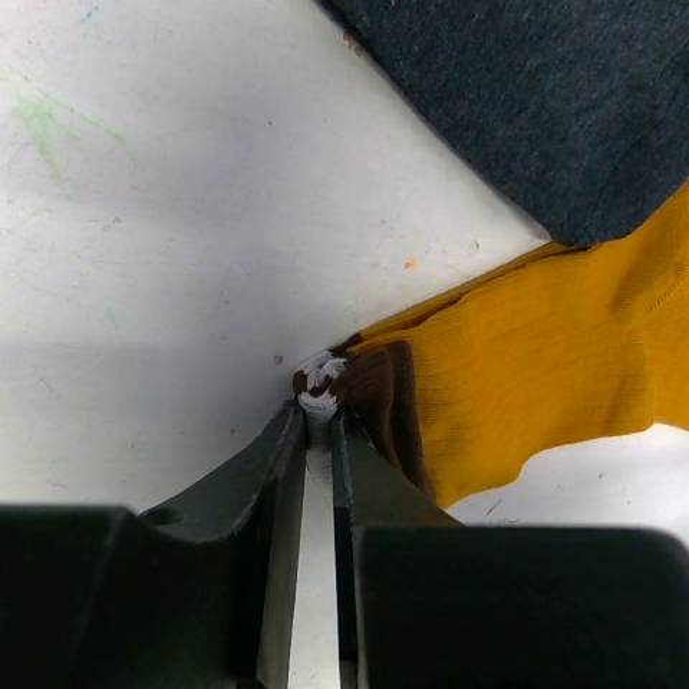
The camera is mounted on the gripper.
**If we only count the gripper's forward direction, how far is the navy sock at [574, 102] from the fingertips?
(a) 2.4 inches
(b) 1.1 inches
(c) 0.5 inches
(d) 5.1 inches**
a

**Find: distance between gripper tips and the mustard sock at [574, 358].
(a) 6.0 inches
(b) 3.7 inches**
b

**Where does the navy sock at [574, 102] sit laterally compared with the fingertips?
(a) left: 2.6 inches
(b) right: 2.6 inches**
b

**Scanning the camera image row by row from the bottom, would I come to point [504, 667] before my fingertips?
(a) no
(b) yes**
b

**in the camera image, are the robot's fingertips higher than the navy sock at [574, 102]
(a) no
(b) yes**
a

